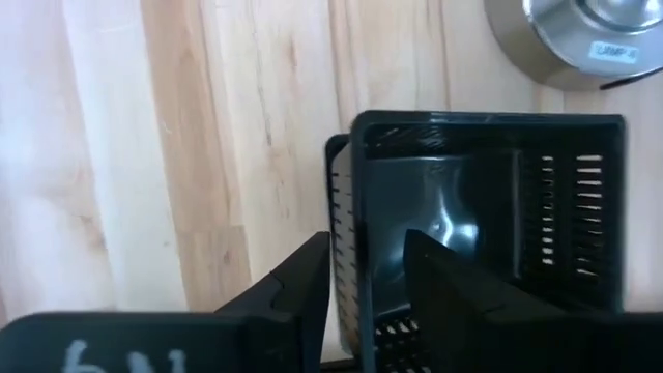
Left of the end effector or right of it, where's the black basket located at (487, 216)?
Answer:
Right
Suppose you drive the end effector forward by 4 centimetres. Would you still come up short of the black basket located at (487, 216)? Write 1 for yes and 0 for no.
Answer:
1
